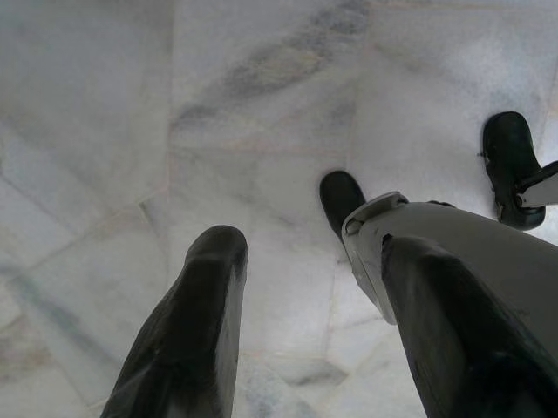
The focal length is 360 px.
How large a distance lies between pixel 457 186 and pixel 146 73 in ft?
1.881

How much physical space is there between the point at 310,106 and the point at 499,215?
0.370m

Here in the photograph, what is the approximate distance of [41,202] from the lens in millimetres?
687

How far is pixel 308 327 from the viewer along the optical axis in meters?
0.679

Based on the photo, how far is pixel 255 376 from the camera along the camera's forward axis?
0.705 meters

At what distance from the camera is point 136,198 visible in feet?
2.184

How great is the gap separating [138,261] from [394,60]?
0.585 m

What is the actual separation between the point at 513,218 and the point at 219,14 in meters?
0.590

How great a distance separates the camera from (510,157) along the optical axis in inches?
22.49

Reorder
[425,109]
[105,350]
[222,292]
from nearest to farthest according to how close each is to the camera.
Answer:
1. [222,292]
2. [425,109]
3. [105,350]

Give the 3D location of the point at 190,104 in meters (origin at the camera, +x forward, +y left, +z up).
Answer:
(0.628, 0.164, 0.181)

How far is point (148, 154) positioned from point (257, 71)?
0.245m

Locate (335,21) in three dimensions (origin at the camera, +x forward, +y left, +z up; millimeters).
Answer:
(587, -84, 307)

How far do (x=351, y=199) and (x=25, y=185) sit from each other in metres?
0.617

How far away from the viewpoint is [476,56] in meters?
0.580

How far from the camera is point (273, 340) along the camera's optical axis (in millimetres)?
689

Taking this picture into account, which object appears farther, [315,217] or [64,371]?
[64,371]

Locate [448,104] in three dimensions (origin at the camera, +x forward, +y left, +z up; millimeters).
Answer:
(594, -273, 171)

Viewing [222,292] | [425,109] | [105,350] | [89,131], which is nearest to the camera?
[222,292]

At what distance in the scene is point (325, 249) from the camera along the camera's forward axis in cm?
65.0

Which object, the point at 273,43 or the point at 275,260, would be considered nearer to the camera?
the point at 273,43

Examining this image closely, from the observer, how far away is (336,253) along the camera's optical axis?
2.130ft
